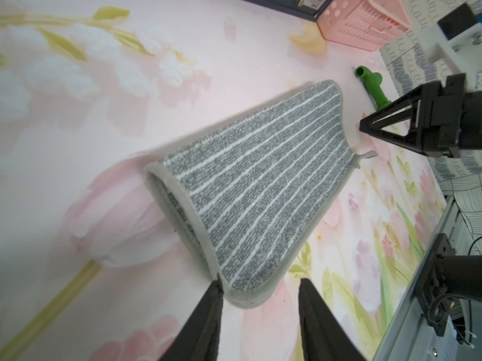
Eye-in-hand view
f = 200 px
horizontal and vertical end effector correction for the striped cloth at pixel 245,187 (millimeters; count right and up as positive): [-13, 3]
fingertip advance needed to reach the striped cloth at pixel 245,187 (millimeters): 86
